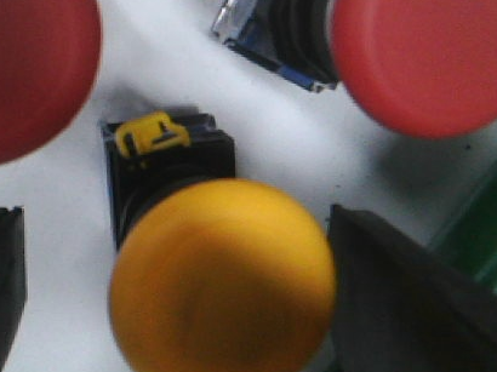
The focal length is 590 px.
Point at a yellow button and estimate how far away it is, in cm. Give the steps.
Position in the image: (223, 284)
Edges: (110, 293), (333, 293)
Span in pixels = 333 - 110 = 223 px
Actual span: about 3.8 cm
Distance from the camera = focal length * actual span / span in pixels = 590 * 3.8 / 223 = 10.1 cm
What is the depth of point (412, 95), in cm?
9.6
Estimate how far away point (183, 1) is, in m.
0.162
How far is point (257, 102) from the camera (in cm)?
17.2
